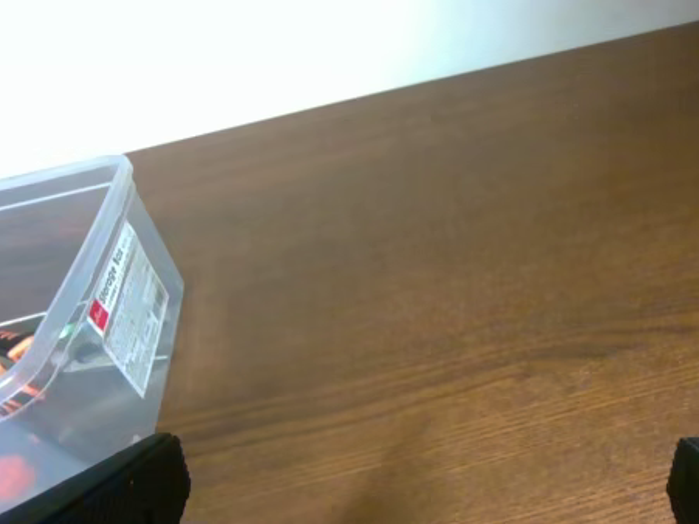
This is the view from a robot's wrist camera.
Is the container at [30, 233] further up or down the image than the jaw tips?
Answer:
Up.
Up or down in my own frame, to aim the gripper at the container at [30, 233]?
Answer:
Down.
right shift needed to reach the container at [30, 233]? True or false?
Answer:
False.
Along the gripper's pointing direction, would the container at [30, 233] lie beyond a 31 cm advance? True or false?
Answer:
False.
